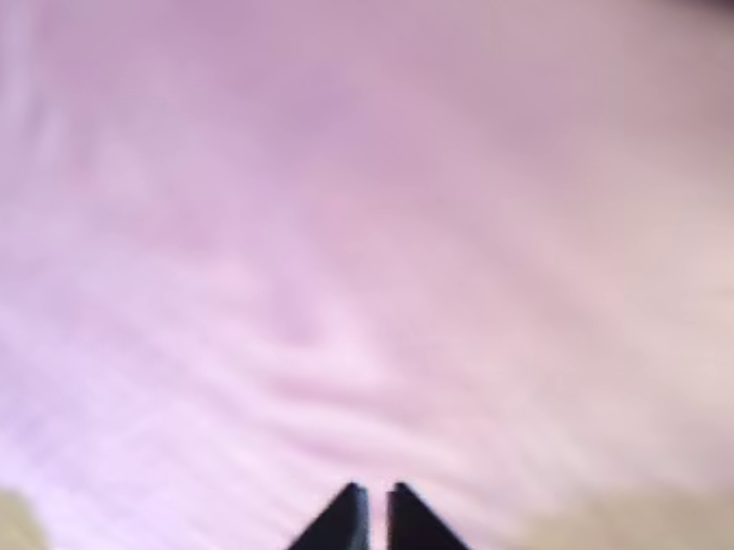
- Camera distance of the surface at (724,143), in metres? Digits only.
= 0.260
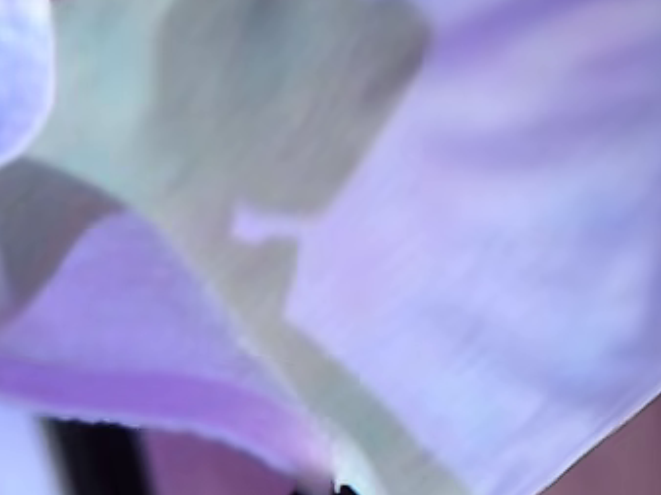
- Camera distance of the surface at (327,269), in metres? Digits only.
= 0.317
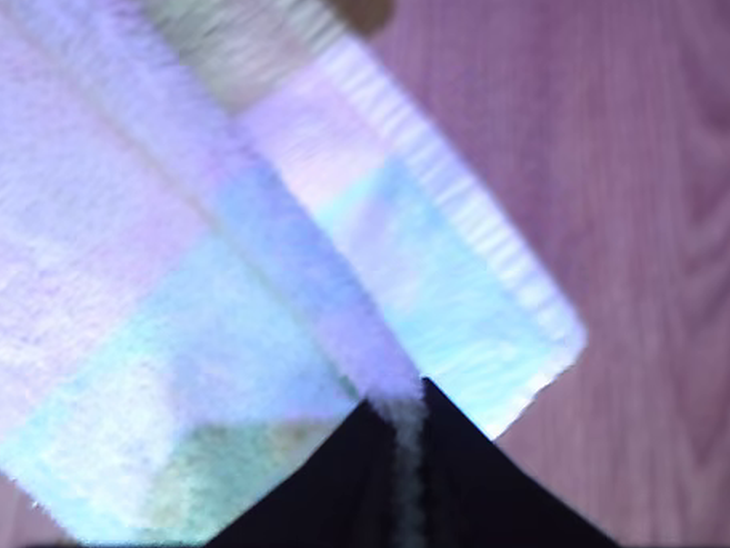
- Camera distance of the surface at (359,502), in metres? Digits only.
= 0.088
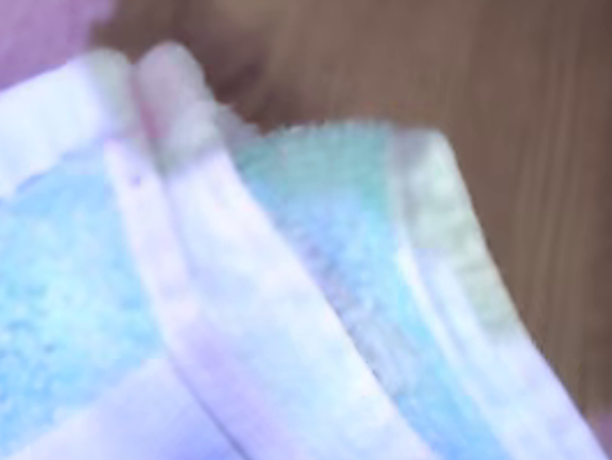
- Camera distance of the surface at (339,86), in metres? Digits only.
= 0.186
